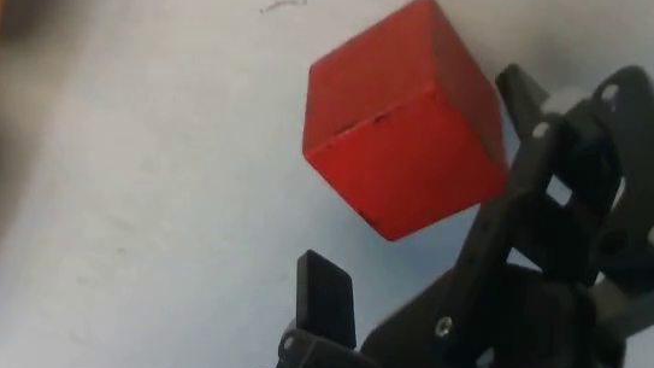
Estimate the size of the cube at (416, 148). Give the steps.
Real size ≈ 6.8 cm
Edges: (346, 43), (458, 212)
Size in pixels = sqrt((458 - 346)^2 + (212 - 43)^2) = 203 px
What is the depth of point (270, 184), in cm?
30.2
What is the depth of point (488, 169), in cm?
21.5
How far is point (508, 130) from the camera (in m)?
0.273
